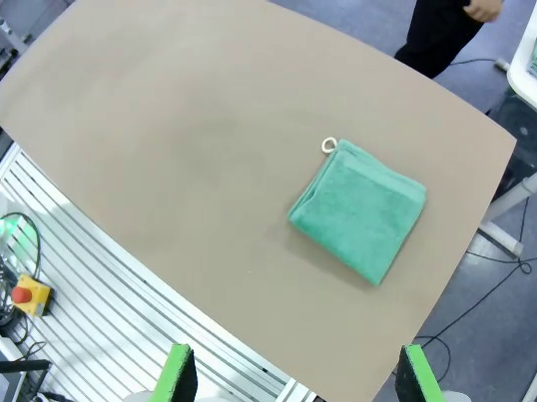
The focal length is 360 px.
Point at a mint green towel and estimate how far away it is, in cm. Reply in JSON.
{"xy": [359, 208], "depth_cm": 55.4}
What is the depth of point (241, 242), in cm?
57.3
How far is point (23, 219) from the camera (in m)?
0.735
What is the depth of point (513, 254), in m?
1.453
